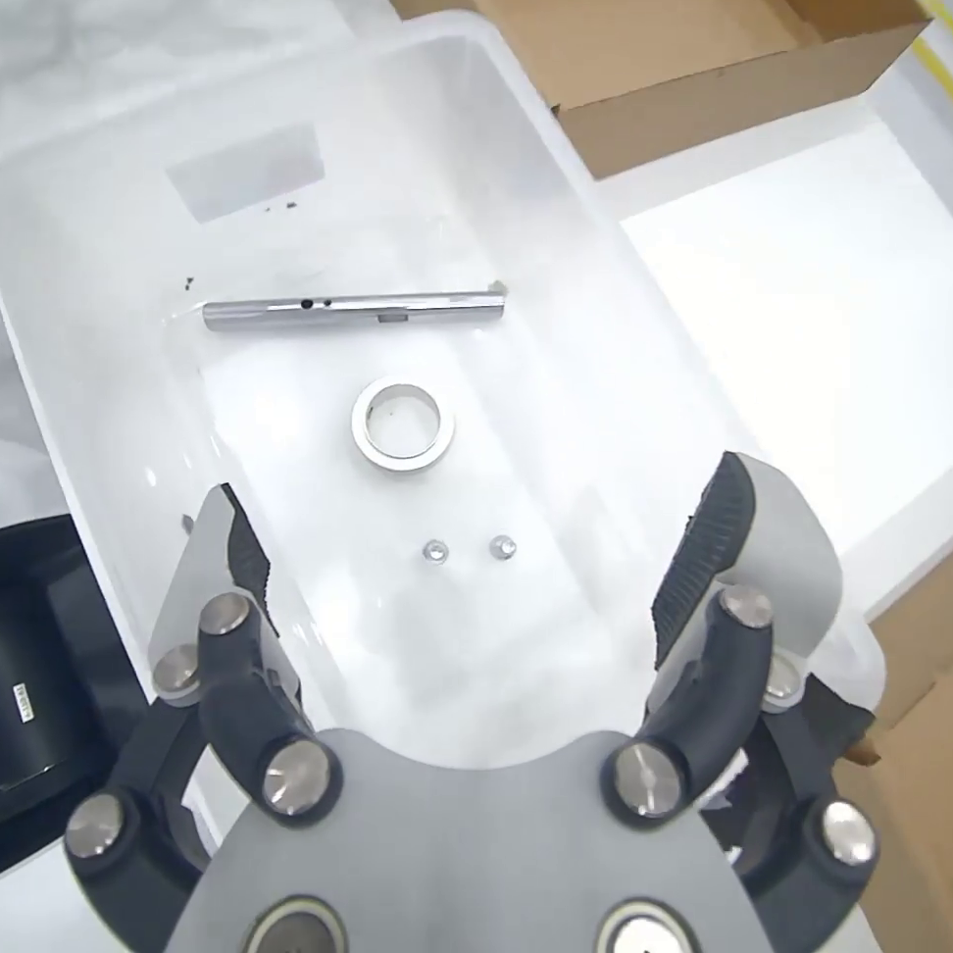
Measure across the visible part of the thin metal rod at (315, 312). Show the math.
Physical size ≈ 15.5 cm
Edge pixels: (203, 320), (504, 300)
Size in the image = √((504 − 203)² + (320 − 300)²) = 302 px
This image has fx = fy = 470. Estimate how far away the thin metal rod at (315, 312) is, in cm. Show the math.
Depth = focal length × physical size ÷ size in the image = 470 × 15.5 ÷ 302 = 24.1 cm
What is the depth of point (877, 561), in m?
0.27
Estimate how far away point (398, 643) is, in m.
0.22
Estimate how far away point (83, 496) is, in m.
0.19
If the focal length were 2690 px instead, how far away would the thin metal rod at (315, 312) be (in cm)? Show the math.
Depth = focal length × physical size ÷ size in the image = 2690 × 15.5 ÷ 302 = 138.1 cm
